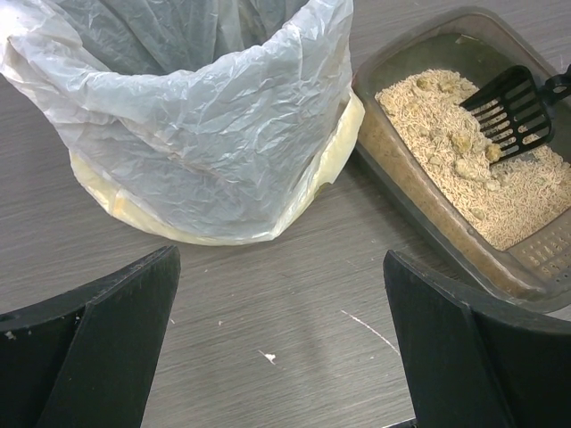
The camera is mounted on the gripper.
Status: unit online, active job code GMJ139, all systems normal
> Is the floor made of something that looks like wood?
Yes, it looks like wood.
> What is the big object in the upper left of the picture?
It is an open container lined with a translucent greyish plastic bag.
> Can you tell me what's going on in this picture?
Two dark gripper fingers hover over a grey wood-look floor, with a bag-lined bin on the left and a tray of pale pellet litter with a black slotted scoop on the right.
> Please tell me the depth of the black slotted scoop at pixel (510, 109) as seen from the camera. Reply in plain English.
Its depth is about 0.419 m.
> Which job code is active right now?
GMJ139
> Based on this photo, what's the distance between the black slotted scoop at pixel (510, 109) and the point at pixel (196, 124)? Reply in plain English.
I get 0.400 m.
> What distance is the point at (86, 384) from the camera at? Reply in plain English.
Around 0.080 m.
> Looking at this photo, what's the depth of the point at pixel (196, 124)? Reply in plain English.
Roughly 0.199 m.
